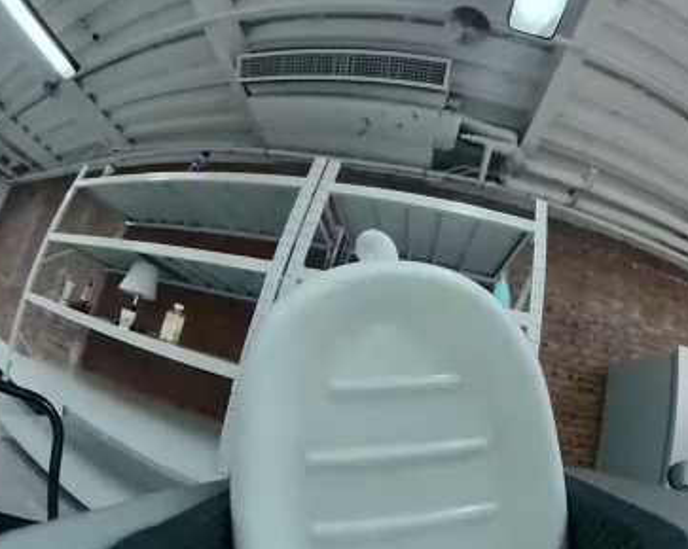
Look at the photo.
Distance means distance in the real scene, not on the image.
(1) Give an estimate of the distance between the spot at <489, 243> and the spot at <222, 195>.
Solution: Taking depth into account, the spot at <489, 243> and the spot at <222, 195> are 1.40 m apart.
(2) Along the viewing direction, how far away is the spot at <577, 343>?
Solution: The spot at <577, 343> is at a depth of 1.38 m.
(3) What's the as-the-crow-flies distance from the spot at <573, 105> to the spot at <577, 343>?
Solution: The actual distance between the spot at <573, 105> and the spot at <577, 343> is close to 1.50 m.
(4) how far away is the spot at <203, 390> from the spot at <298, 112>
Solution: A straight line from the spot at <298, 112> to the spot at <203, 390> would be 1.82 m long.
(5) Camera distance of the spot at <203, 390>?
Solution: The z-distance from the camera to the spot at <203, 390> is 1.66 m.
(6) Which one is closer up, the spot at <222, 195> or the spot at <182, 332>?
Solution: For the spot at <222, 195> versus the spot at <182, 332>, closer to the camera is the spot at <222, 195>.
